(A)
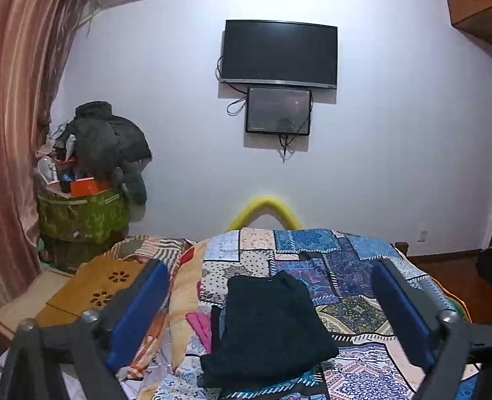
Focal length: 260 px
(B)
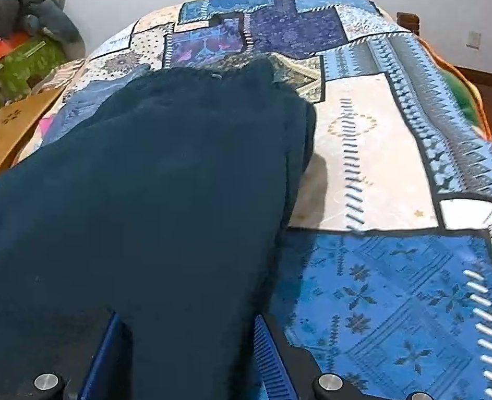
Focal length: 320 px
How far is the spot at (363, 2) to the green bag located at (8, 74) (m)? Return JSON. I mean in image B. {"answer_m": 1.58}
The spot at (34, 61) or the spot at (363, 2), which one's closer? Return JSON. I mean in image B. {"answer": "spot at (363, 2)"}
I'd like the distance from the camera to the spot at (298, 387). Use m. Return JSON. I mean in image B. {"answer_m": 0.07}
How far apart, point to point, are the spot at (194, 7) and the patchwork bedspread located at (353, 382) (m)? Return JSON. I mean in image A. {"answer_m": 2.06}
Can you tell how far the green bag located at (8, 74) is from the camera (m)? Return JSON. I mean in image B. {"answer_m": 1.22}
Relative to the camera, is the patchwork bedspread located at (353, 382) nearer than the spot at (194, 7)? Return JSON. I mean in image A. {"answer": true}
